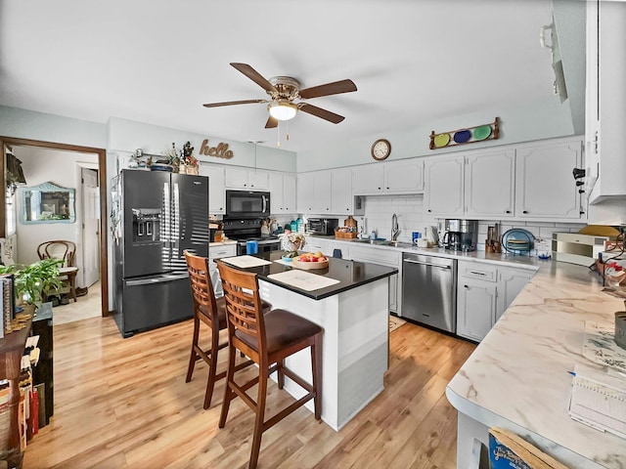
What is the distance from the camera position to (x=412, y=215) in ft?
13.4

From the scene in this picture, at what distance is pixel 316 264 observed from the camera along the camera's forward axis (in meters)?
2.24

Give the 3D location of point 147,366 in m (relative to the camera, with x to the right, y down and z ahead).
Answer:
(-1.48, 1.18, 2.54)

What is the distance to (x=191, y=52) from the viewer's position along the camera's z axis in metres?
2.04

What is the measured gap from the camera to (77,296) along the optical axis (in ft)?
14.9

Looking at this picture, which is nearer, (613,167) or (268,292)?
(613,167)

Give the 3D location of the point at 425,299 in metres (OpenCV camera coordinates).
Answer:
(1.33, 0.77, 3.35)

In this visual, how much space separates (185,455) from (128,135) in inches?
138

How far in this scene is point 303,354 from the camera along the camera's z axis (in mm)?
2094

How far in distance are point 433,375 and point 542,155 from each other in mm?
2415

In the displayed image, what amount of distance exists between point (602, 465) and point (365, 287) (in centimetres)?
146

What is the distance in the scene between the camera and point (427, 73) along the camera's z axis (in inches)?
91.6

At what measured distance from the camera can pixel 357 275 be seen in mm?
2033

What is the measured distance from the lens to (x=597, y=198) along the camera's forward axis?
2.67 feet

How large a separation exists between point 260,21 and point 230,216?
10.5 feet

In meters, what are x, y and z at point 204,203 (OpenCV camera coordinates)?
(-1.38, -0.39, 3.63)

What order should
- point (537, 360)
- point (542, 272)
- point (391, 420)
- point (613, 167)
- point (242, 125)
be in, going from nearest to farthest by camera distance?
point (613, 167), point (537, 360), point (391, 420), point (542, 272), point (242, 125)

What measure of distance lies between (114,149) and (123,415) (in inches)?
117

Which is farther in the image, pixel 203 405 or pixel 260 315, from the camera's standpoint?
pixel 203 405

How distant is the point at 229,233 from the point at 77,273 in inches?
103

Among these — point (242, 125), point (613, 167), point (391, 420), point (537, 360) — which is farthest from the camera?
point (242, 125)

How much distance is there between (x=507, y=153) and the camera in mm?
3061
